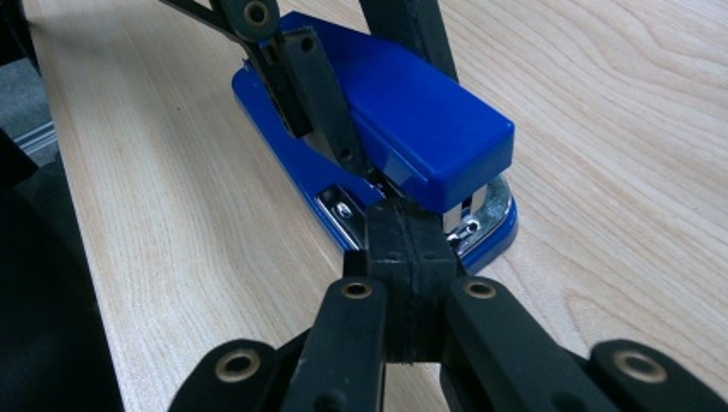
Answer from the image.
Q1. Distance of the surface at (184, 308) from the lens? Use inches.
A1. around 5.1 inches

Q2. Distance of the surface at (277, 30) from the lens? Use inches.
A2. around 3.1 inches

Q3. Distance of the surface at (612, 272) from the lens? Use inches.
A3. around 4.6 inches

